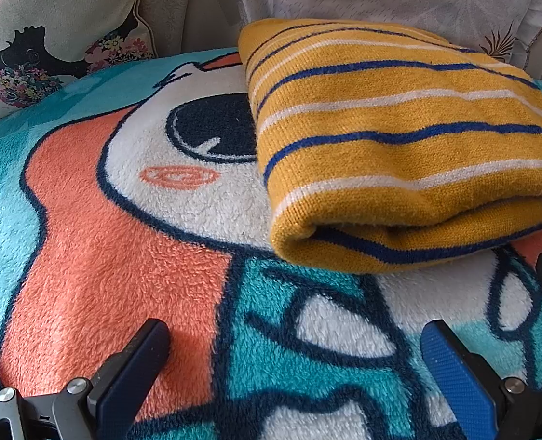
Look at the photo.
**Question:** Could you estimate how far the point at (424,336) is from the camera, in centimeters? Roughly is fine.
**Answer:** 9 cm

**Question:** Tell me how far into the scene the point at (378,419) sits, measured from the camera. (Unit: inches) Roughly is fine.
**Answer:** 3 in

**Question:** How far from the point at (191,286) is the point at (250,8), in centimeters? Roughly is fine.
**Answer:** 34 cm

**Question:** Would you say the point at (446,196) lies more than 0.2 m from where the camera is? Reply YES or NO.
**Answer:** NO

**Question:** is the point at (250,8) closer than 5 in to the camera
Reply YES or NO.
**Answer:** NO

